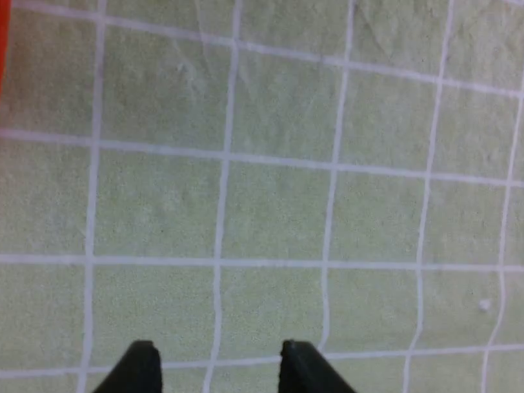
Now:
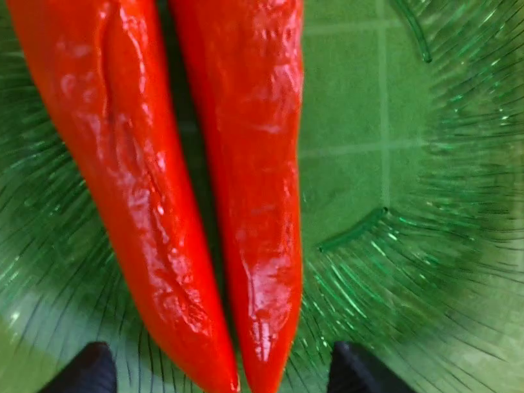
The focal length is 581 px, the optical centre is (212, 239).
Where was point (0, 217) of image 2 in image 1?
out of view
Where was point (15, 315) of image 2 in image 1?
out of view
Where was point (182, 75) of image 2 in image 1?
out of view
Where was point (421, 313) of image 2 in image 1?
out of view
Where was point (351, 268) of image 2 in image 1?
out of view
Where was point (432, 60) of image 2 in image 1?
out of view
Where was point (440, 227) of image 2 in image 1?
out of view
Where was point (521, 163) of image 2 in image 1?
out of view
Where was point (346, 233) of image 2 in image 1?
out of view
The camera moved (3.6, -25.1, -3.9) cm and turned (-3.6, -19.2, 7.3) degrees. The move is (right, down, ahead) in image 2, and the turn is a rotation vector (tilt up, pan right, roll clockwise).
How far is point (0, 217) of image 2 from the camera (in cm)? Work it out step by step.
Match in image 1: out of view, so can't triangulate
Estimated depth: about 18.3 cm
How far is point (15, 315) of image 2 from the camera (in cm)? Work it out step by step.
Match in image 1: out of view, so can't triangulate
Estimated depth: about 18.2 cm
